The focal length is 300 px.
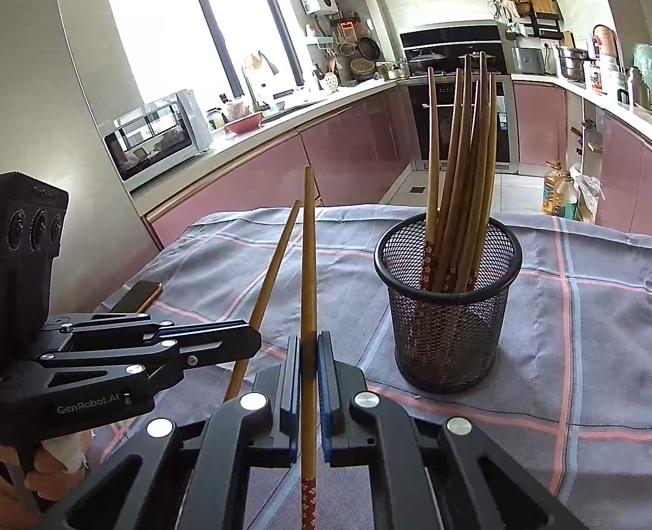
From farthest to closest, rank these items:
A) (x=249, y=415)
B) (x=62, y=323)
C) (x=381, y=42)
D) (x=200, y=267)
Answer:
(x=381, y=42)
(x=200, y=267)
(x=62, y=323)
(x=249, y=415)

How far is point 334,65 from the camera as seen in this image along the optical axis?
2.057 meters

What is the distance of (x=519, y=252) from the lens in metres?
0.141

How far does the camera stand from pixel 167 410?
0.729ft

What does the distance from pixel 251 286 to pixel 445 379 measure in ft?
0.795

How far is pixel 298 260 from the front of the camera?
366 mm

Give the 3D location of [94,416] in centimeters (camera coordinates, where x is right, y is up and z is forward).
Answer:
(-8.1, -5.4, 7.2)

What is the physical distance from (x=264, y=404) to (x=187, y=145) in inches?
40.26

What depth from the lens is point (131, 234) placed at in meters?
0.561

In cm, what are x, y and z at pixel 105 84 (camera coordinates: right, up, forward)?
(-92.3, 78.8, 84.0)

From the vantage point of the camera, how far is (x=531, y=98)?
1.477 metres

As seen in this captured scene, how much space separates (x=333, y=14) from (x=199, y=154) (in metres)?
2.185

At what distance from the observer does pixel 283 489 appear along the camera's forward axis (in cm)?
15.4

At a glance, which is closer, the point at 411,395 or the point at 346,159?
the point at 411,395

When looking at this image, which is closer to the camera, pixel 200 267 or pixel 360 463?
pixel 360 463

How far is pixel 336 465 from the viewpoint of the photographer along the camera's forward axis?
6.6 centimetres

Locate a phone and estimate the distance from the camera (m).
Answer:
(136, 296), 0.388 m

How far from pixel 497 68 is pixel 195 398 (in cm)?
261.1
